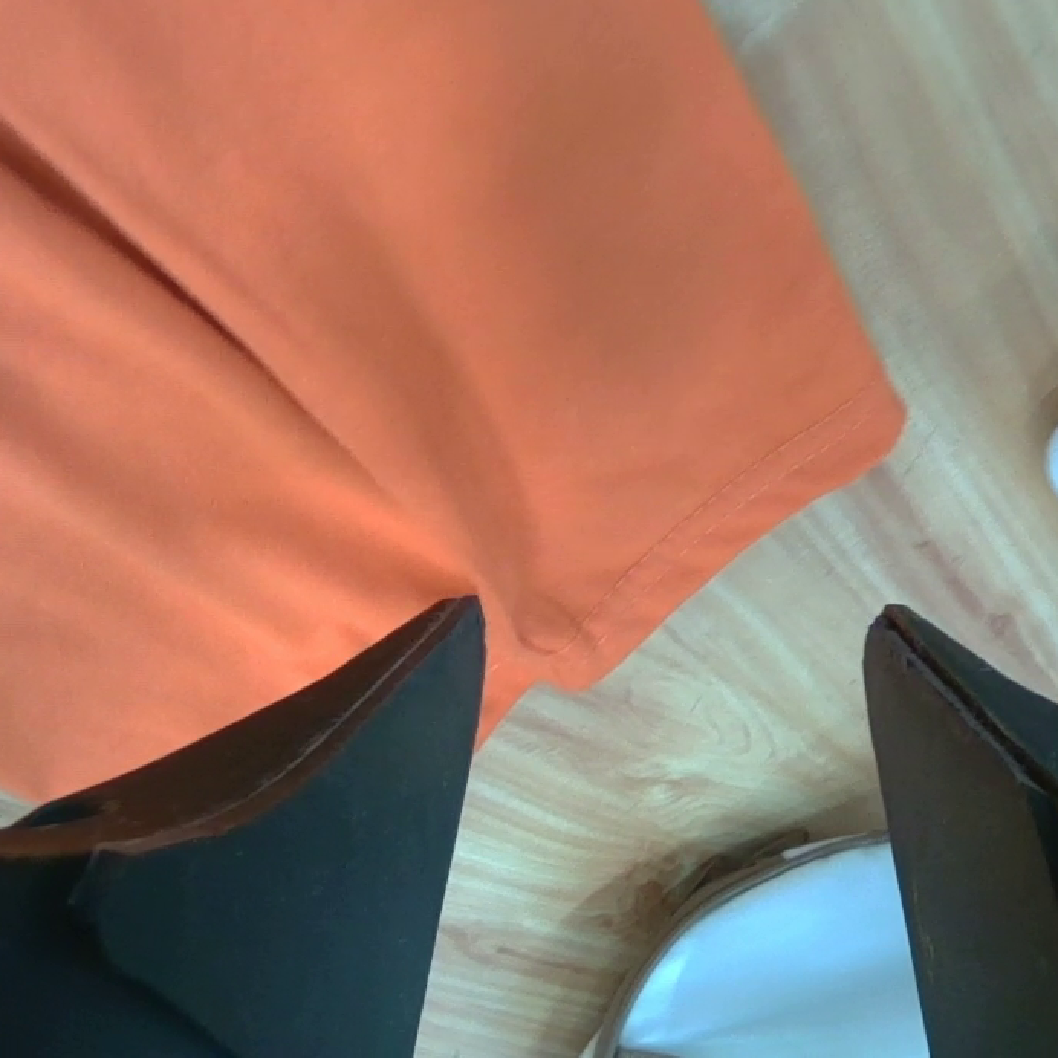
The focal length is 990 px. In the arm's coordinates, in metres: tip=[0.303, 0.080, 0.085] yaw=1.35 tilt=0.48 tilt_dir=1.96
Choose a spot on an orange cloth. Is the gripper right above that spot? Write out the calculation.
Orange cloth: at (282, 306)
Where the gripper would land: (537, 406)
Gap right in the picture ≈ -0.044 m
Gap up in the picture ≈ 0.030 m
Picture right, in the arm's axes = (cos(yaw), sin(yaw)) = (cos(1.35), sin(1.35)) = (0.219, 0.976)
Picture up, in the arm's axes = (-sin(yaw), cos(yaw)) = (-0.976, 0.219)
Move = gap right · picture right + gap up · picture up = -0.044 · (0.219, 0.976) + 0.030 · (-0.976, 0.219) = (-0.039, -0.036) m
New position = tip + move = (0.303, 0.080) + (-0.039, -0.036) = (0.264, 0.044) m
Length of the move = √((-0.039)² + (-0.036)²) = 0.053 m
Lined up (within 0.02 m)? 0.053 ≥ 0.02, so no
